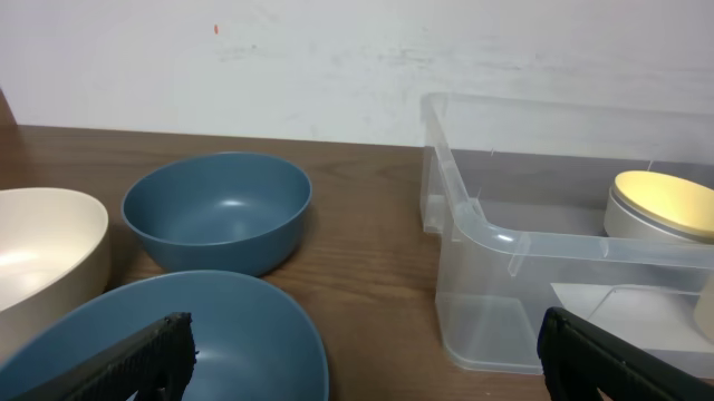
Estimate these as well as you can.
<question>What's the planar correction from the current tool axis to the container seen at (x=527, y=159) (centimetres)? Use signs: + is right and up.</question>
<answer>20.4, -7.6</answer>
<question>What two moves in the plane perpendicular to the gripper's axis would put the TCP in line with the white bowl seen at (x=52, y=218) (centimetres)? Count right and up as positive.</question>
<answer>-28.5, -8.9</answer>
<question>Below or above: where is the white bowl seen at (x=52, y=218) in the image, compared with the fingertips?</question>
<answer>above</answer>
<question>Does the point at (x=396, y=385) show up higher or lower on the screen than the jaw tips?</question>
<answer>lower</answer>
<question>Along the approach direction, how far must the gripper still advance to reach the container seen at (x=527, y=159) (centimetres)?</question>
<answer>34.8</answer>
